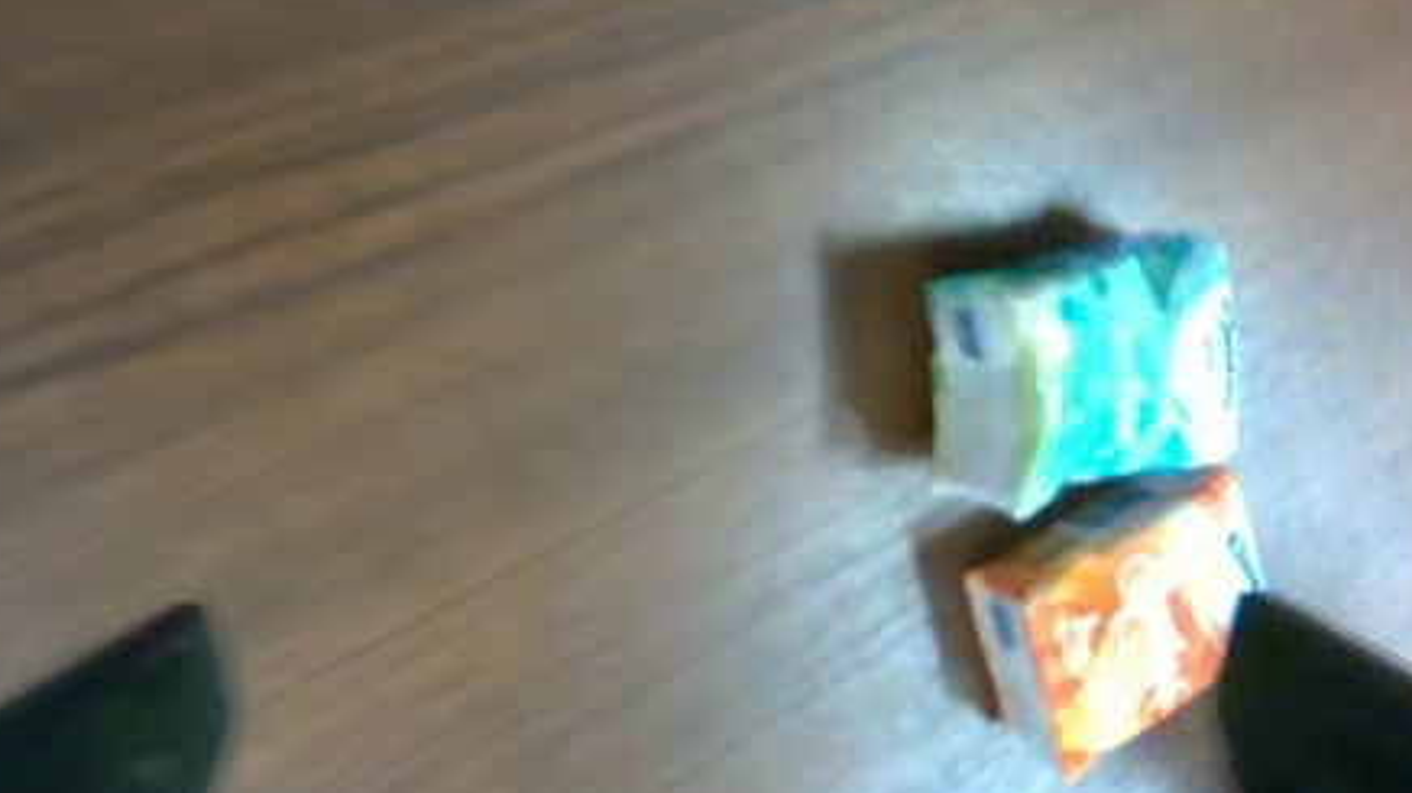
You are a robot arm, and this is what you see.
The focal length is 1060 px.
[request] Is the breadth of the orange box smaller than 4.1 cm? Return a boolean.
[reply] false
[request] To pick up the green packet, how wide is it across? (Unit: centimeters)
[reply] about 5.1 cm
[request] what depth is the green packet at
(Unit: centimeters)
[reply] about 22.8 cm
